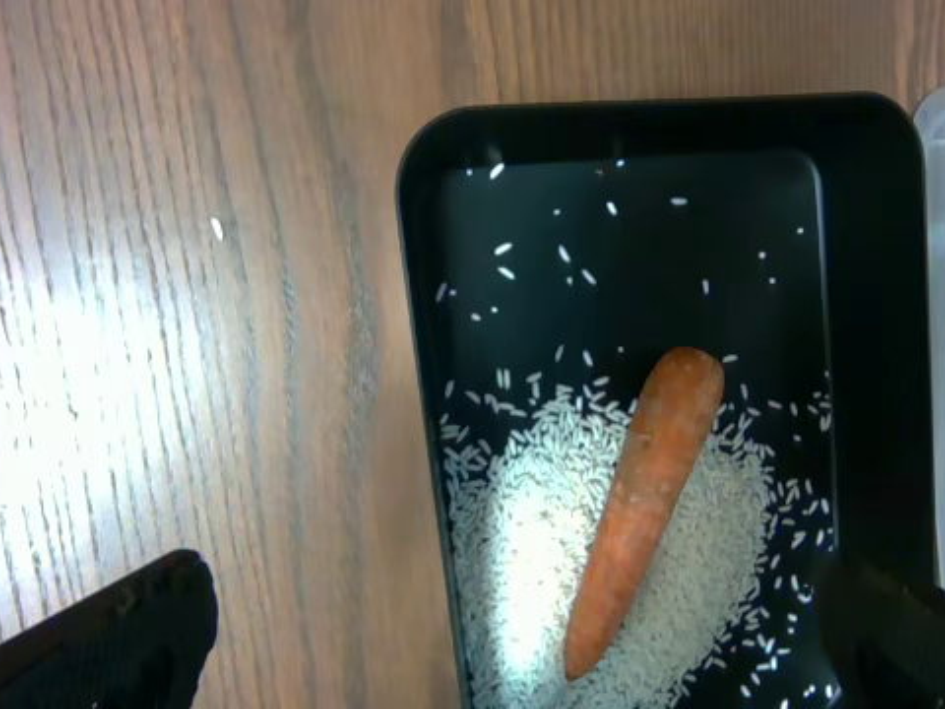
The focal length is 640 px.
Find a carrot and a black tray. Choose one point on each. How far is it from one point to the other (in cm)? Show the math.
Carrot: at (682, 396), depth ≈ 22.2 cm
Black tray: at (794, 170), depth ≈ 25.6 cm
Gap in the image plane ≈ 10.4 cm
Depth gap = 25.6 - 22.2 = 3.4 cm
Straight-line distance = sqrt(gap in the image plane^2 + depth gap^2) = sqrt(10.4^2 + 3.4^2) = 10.9 cm
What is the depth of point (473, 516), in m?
0.235
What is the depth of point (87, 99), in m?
0.198
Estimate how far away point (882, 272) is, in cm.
24.2
